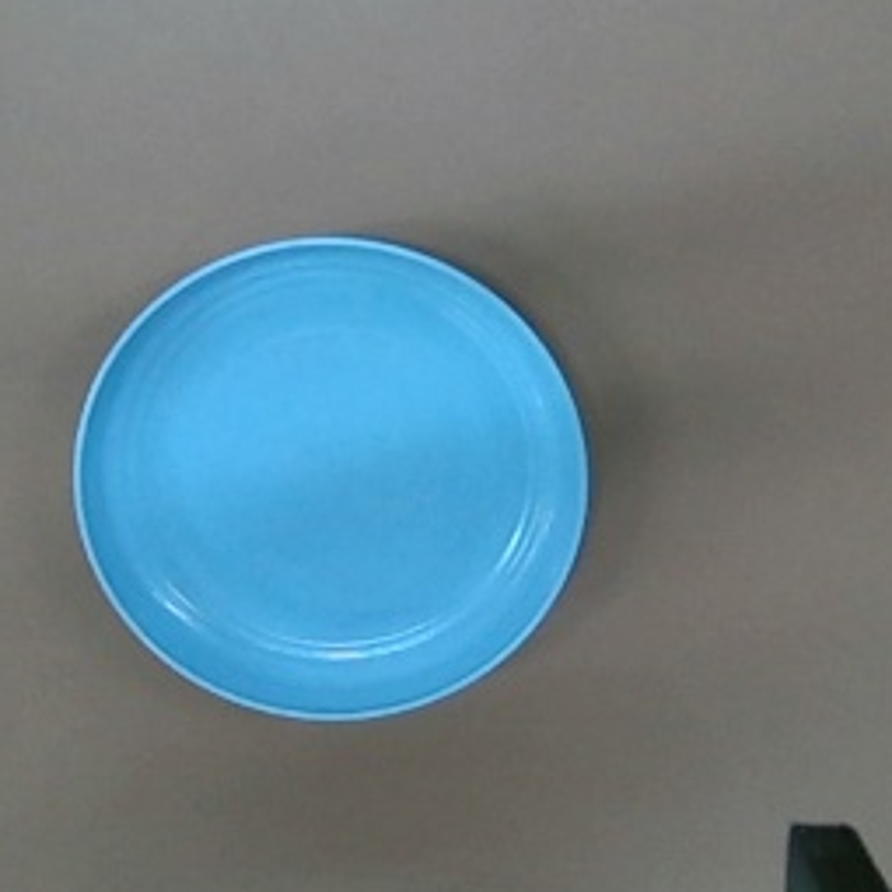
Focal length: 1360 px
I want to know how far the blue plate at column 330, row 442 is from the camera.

53.9 centimetres

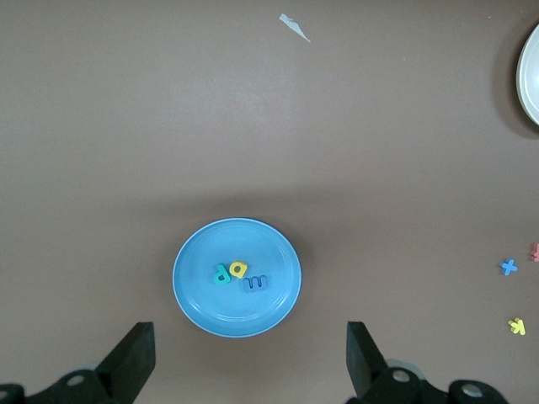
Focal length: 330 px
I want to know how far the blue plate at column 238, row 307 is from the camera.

53.2 centimetres

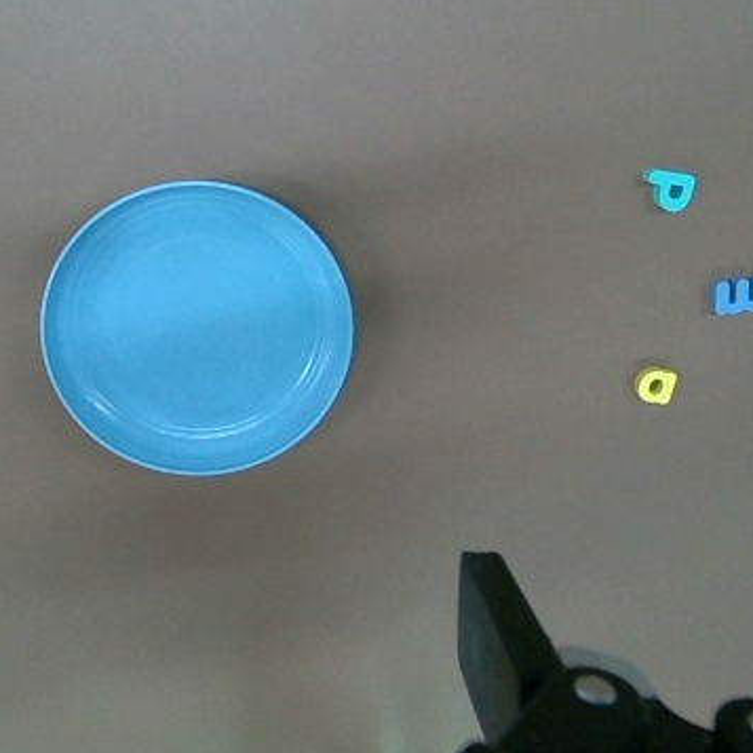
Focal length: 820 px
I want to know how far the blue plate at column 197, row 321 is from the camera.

53.6 centimetres

